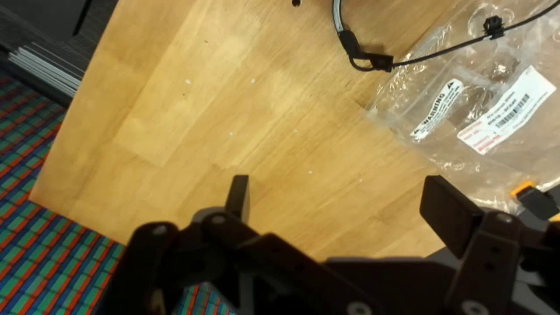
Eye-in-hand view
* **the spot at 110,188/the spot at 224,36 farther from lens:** The spot at 110,188.
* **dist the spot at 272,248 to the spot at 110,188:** 51.1cm.
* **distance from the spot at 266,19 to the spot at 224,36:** 5.4cm.
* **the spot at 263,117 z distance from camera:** 43.0cm.
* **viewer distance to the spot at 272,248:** 9.0cm.
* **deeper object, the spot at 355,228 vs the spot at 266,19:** The spot at 355,228.
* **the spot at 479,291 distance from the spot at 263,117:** 37.4cm.
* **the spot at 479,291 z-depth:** 7.3cm.
